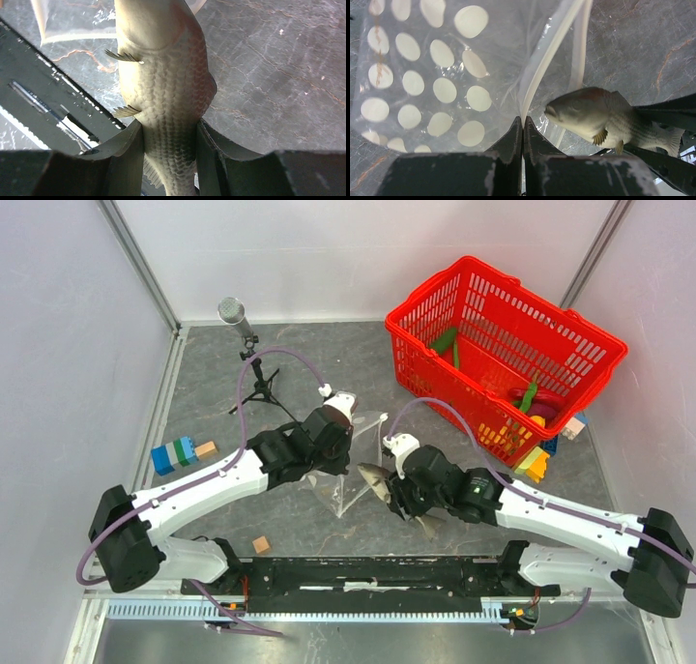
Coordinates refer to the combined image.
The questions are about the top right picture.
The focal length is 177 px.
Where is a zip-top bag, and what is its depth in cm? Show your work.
Location: (423, 82)
Edges: (356, 75), (582, 75)
Apparent size = 582 - 356 = 226 px
Real size ~ 32.8 cm
Depth = focal length * real size / apparent size = 177 * 32.8 / 226 = 25.7 cm
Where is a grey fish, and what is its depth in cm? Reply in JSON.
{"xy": [594, 119], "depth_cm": 16.5}
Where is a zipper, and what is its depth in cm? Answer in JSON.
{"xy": [546, 53], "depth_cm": 28.3}
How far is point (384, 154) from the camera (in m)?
0.255
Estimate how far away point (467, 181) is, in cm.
3.0
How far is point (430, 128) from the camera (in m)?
0.266
